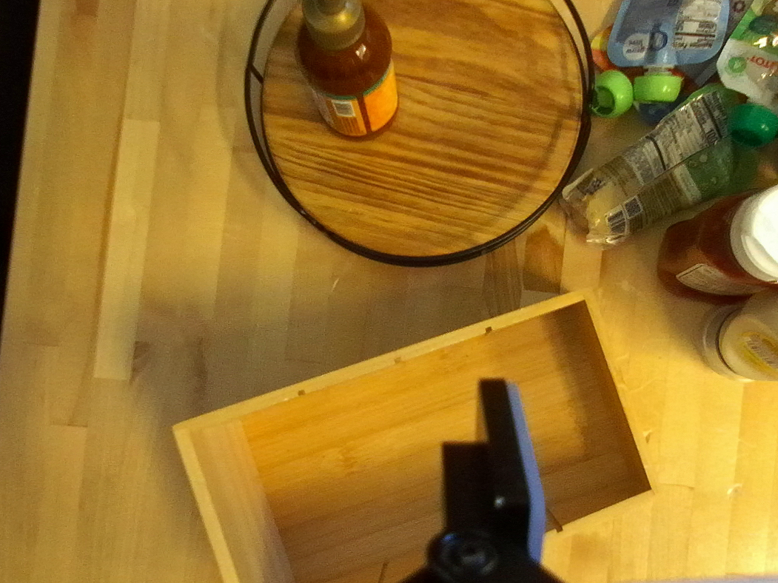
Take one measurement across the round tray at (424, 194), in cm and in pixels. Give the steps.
Actual span: about 24.4 cm
Opposite edges: (246, 102), (587, 102)
Span in pixels = 587 - 246 = 341 px
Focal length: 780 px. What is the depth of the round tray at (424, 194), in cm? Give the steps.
Depth = focal length * actual span / span in pixels = 780 * 24.4 / 341 = 55.8 cm
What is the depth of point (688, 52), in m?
0.532
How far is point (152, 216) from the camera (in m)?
0.579
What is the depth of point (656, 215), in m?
0.552
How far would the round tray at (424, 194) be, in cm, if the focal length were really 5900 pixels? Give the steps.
Depth = focal length * actual span / span in pixels = 5900 * 24.4 / 341 = 422.2 cm
